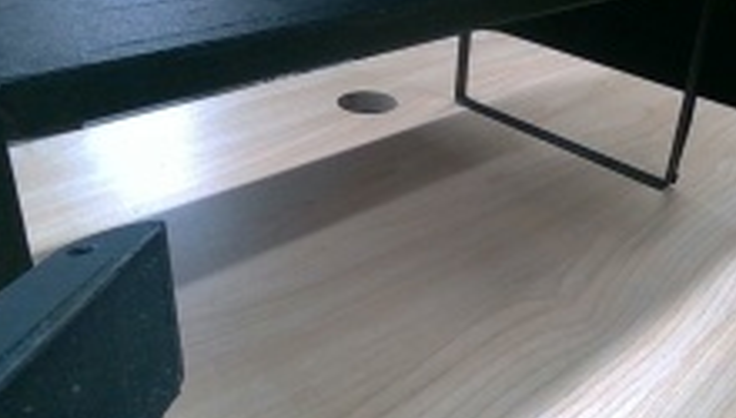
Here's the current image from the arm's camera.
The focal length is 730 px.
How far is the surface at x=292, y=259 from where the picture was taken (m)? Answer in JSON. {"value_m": 0.44}
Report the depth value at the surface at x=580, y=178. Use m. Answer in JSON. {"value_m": 0.53}
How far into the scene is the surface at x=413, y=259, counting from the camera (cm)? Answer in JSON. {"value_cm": 44}
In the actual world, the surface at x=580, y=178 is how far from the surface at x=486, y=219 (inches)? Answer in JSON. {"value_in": 4}
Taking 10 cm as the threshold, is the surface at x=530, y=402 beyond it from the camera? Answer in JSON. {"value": true}
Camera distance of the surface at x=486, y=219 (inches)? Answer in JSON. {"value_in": 19}
